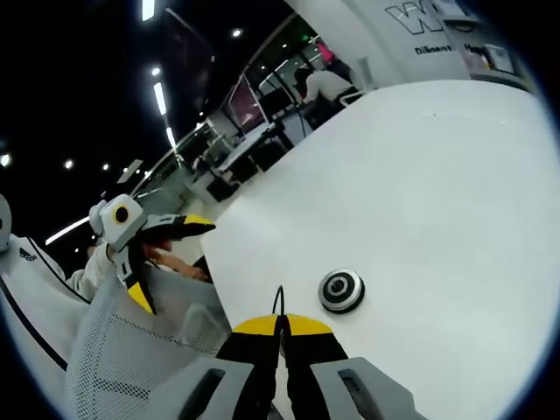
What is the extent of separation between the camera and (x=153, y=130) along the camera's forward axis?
3182 mm

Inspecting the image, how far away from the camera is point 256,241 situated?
1.081 ft

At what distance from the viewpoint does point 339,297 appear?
0.487ft

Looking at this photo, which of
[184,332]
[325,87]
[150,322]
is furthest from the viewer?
[325,87]

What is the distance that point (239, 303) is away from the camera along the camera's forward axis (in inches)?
9.48

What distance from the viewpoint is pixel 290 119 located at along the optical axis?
1.958 m

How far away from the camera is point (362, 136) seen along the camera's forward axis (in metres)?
0.399

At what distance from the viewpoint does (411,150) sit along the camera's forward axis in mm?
249

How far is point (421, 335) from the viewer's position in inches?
3.67

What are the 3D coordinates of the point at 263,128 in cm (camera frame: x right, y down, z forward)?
(-7.3, -36.8, 65.8)

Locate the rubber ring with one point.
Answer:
(278,300)

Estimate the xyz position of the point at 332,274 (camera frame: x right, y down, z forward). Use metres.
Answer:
(0.049, 0.051, 0.172)

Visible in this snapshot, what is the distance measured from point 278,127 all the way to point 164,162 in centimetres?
510.8

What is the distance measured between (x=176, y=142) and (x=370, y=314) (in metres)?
5.867

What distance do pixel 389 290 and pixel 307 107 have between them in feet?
6.972

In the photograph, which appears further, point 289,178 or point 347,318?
point 289,178

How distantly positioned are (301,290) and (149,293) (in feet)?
0.631

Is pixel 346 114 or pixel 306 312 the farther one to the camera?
pixel 346 114
